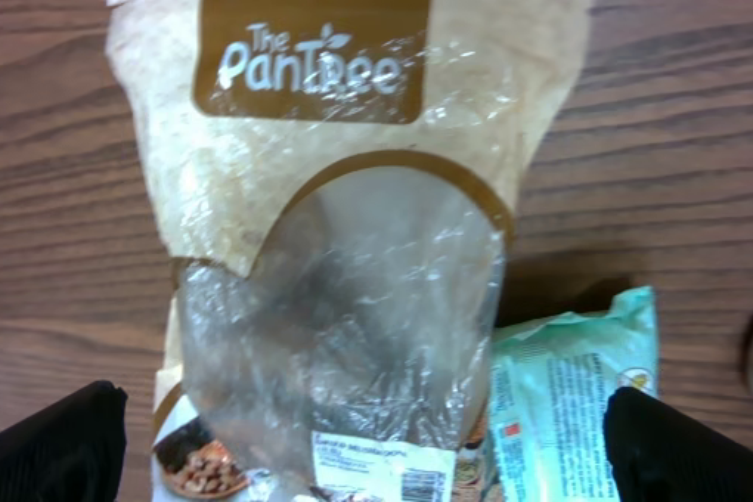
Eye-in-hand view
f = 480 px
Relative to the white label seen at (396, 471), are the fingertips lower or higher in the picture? higher
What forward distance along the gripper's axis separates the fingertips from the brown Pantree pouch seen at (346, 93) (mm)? 67 mm
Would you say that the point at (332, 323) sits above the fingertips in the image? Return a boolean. true
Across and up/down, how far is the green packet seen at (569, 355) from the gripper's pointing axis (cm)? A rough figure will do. right: 6 cm / down: 3 cm
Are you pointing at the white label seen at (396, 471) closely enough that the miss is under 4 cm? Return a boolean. false
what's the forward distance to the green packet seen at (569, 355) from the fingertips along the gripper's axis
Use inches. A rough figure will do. 2 in
